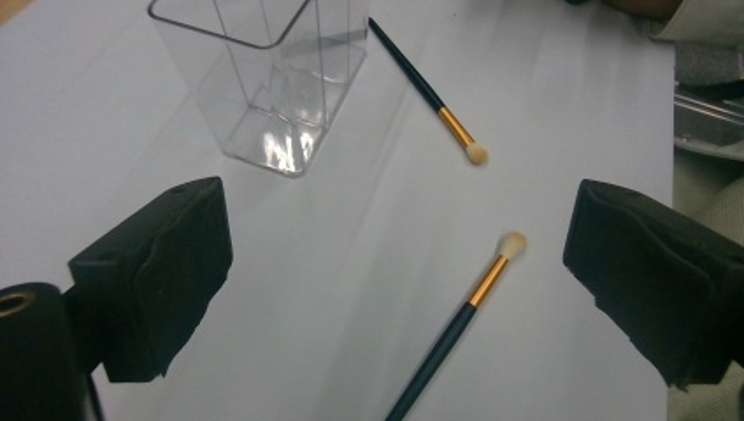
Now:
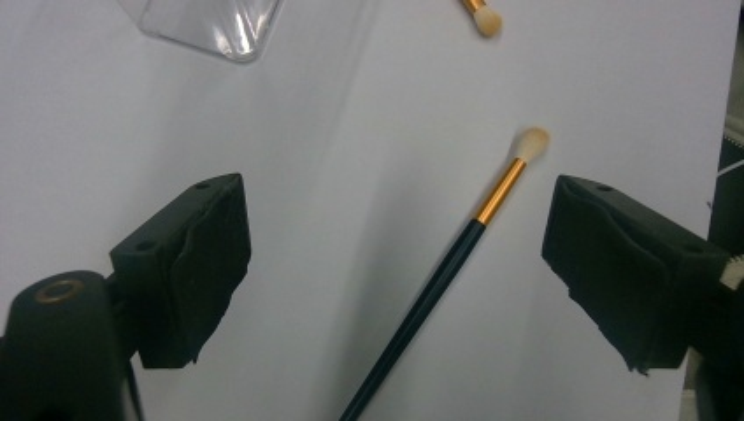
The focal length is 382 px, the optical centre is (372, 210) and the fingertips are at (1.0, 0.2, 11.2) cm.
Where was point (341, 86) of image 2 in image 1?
[365, 196]
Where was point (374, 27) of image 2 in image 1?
[392, 154]
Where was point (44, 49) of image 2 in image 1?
[154, 164]
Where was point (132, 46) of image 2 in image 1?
[214, 163]
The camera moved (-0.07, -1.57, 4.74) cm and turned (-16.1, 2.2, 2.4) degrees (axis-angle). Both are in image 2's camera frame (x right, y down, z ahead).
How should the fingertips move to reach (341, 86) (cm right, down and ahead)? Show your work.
Same point in image 1: (365, 196)
Lens distortion: small
With the camera's turn undone = (365, 196) rotated by (16.1, -2.2, -2.4) degrees = (347, 85)
Parallax in x = 347 - 341 = 6 px, too small to triangulate
Estimated depth ≈ 18.3 cm
Right of the camera = (x - centre x) * depth / focal length = (341 - 372) * 18.3 / 382 = -1.5 cm
Down from the camera = (y - centre y) * depth / focal length = (86 - 210) * 18.3 / 382 = -5.9 cm
From the fingertips = (right, down, depth) - fingertips = (-1.5, -5.9, 18.3) - (1.0, 0.2, 11.2) = (-2.5, -6.1, 7.1) cm
If I closed now, would that point be between the fingertips? no
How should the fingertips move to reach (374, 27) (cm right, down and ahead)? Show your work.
Same point in image 1: (392, 154)
Lens distortion: small, but the point shifts too little to triangulate reliably
Estimated depth ≈ 19.0 cm
Right of the camera = (x - centre x) * depth / focal length = (374 - 372) * 19.0 / 382 = 0.1 cm
Down from the camera = (y - centre y) * depth / focal length = (27 - 210) * 19.0 / 382 = -9.1 cm
From the fingertips = (right, down, depth) - fingertips = (0.1, -9.1, 19.0) - (1.0, 0.2, 11.2) = (-0.9, -9.3, 7.8) cm
If I closed now, would that point be between the fingertips? no
